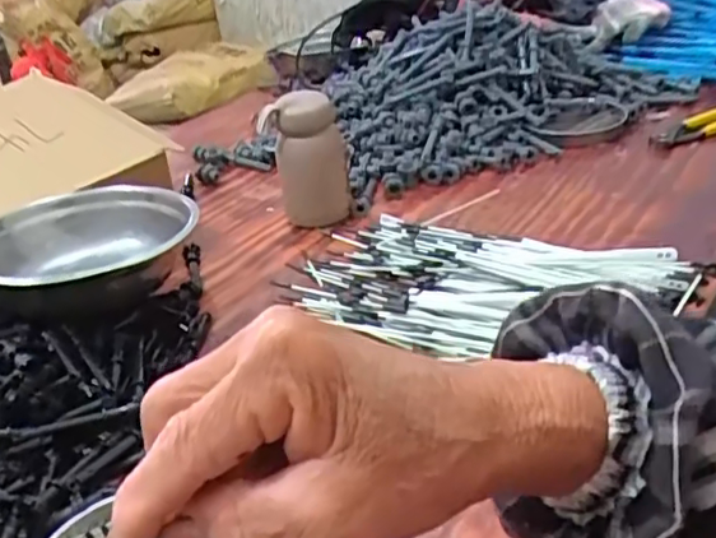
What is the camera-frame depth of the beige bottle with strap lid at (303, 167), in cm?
85.4
